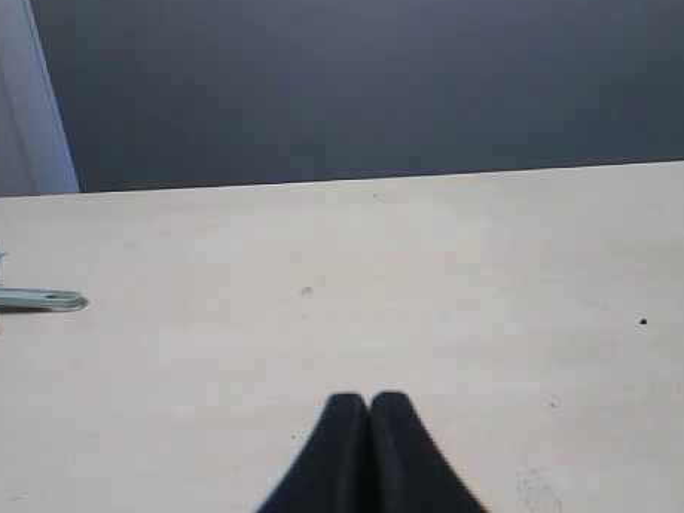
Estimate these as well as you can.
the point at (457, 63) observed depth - 961mm.
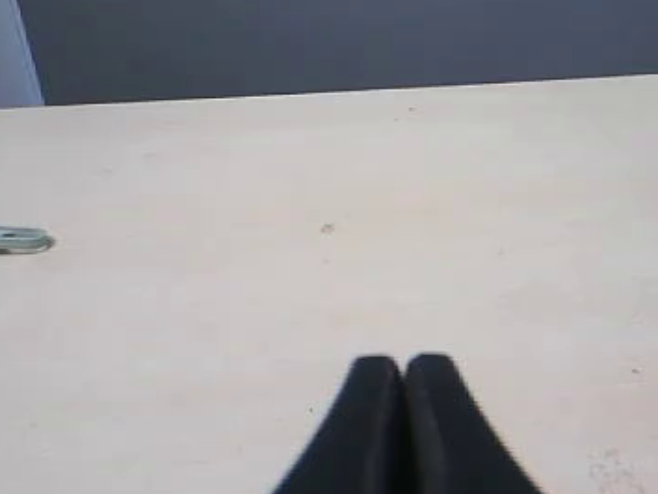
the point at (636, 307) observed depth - 442mm.
